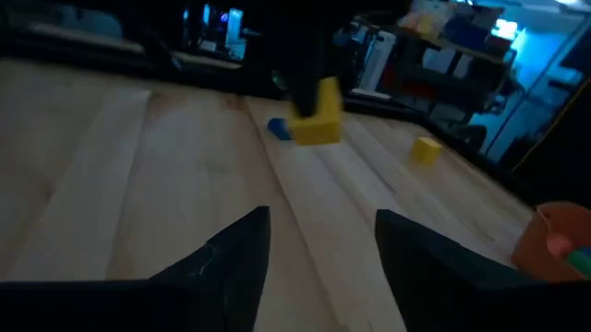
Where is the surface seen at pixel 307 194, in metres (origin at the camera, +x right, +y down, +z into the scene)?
(0.008, 0.026, 0.312)

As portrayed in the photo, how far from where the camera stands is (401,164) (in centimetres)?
44.3

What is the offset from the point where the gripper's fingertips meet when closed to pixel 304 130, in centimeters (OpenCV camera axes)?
(-0.7, -4.1, 6.7)

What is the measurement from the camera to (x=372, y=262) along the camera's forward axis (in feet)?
0.824

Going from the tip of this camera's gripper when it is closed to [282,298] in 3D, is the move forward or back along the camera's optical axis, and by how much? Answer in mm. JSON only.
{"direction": "forward", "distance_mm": 91}

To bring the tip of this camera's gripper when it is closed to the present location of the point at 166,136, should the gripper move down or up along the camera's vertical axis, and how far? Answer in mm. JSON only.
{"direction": "up", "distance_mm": 54}

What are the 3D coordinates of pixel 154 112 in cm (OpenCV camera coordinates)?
(-18.0, -6.9, 37.2)

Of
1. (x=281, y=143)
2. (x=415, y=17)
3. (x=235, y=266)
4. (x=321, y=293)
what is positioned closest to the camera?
(x=235, y=266)

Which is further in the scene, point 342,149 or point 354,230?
point 342,149

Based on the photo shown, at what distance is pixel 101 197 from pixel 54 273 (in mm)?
71

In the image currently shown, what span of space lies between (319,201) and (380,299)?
0.113 m

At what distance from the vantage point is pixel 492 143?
324.5cm

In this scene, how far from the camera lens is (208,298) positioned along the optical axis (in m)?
0.053

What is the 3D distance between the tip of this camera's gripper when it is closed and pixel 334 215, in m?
0.188

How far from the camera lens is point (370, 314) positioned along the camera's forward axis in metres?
0.207

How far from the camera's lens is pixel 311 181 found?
33.6 centimetres

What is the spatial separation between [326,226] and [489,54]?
3795 mm

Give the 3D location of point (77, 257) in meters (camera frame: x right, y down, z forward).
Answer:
(-0.137, 0.055, 0.183)

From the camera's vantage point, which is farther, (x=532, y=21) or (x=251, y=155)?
(x=532, y=21)

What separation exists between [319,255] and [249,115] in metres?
0.267

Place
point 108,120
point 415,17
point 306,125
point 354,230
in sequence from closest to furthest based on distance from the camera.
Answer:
point 306,125 < point 354,230 < point 108,120 < point 415,17

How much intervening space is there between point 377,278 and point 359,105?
1.393 feet

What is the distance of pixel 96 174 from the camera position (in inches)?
9.85

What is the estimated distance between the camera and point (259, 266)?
0.289 feet

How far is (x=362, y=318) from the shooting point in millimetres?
203

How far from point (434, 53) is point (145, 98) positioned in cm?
332.2

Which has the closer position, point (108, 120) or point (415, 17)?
point (108, 120)
